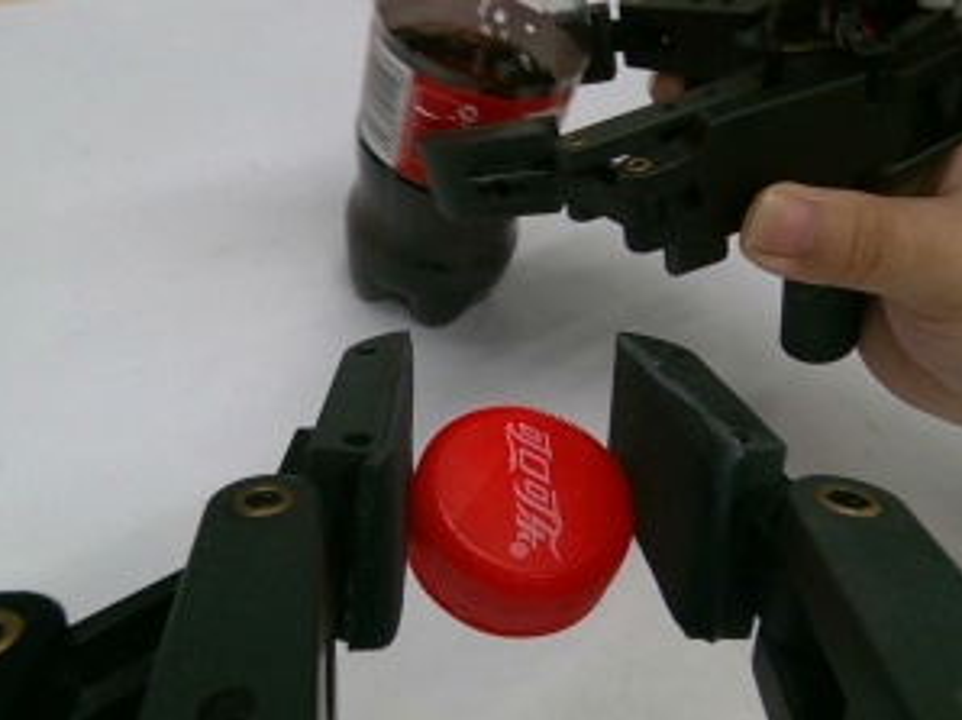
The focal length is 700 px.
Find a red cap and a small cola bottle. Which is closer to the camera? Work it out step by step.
Red cap: at (518, 502), depth ≈ 8.9 cm
Small cola bottle: at (476, 62), depth ≈ 18.1 cm
Comparison: 8.9 < 18.1
Answer: red cap
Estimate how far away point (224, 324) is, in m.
0.24
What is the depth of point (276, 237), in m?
0.27
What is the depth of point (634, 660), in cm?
20.6
